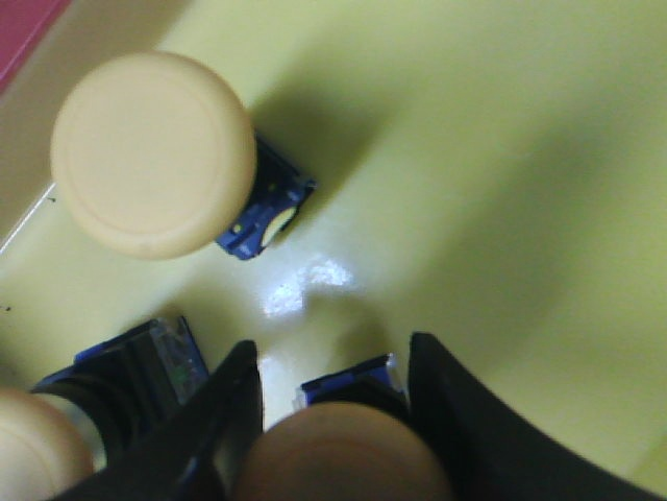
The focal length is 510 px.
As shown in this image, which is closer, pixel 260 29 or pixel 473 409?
pixel 473 409

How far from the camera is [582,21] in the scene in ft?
0.519

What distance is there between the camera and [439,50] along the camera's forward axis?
164 millimetres

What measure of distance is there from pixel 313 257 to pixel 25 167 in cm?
9.8

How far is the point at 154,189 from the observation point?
96 mm

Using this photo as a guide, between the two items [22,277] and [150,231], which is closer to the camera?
[150,231]

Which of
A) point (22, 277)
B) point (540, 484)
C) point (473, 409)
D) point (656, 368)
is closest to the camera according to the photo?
point (540, 484)

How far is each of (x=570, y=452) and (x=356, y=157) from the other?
0.375ft

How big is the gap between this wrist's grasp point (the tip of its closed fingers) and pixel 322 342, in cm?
5.3

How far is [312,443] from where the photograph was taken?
8.3 centimetres

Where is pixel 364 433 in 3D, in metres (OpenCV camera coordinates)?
(0.005, 0.031, 0.083)

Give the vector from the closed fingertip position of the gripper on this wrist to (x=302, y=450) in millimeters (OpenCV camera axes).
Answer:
(-7, 2, -34)

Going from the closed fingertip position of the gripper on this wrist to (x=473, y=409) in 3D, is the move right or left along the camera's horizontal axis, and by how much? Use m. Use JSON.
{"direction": "right", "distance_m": 0.020}

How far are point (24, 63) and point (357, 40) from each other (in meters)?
0.099

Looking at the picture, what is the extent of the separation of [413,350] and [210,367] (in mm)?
90

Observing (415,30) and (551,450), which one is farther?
(415,30)

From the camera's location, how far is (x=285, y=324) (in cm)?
17.1

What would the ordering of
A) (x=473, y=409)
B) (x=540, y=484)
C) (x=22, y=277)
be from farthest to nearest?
(x=22, y=277) → (x=473, y=409) → (x=540, y=484)

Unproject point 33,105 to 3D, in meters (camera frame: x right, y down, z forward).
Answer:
(-0.090, -0.040, 0.157)

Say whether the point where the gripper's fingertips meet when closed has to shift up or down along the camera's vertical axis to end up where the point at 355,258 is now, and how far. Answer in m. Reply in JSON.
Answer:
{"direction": "up", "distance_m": 0.025}

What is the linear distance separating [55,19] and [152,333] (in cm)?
9.4

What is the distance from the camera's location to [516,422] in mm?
78

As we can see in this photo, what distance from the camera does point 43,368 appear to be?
0.592ft

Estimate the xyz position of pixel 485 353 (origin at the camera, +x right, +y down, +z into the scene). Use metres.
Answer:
(0.049, 0.036, 0.163)

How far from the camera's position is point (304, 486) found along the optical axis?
0.079 metres

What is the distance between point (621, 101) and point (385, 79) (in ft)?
0.236

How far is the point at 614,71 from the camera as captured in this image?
157 millimetres
